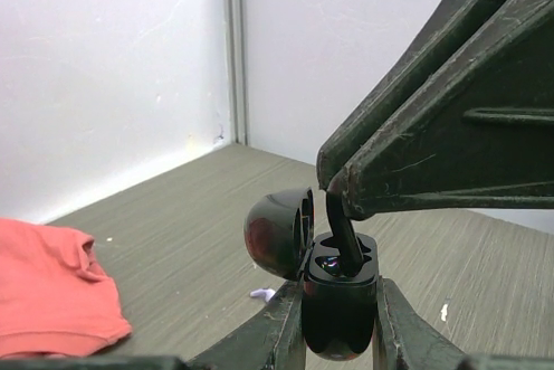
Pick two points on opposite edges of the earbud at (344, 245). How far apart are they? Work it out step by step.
Physical size ≈ 2.1 cm
Edges: (326, 199), (356, 273)
Size in pixels = √((356 − 326)² + (273 − 199)²) = 80 px
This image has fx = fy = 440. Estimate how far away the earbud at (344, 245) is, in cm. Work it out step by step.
Distance from the camera = focal length × physical size / size in pixels = 440 × 2.1 / 80 = 11.6 cm
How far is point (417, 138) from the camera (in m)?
0.106
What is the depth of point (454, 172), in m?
0.114
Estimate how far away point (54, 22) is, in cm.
58.2
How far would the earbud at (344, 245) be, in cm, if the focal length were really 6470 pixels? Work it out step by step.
Distance from the camera = focal length × physical size / size in pixels = 6470 × 2.1 / 80 = 169.8 cm
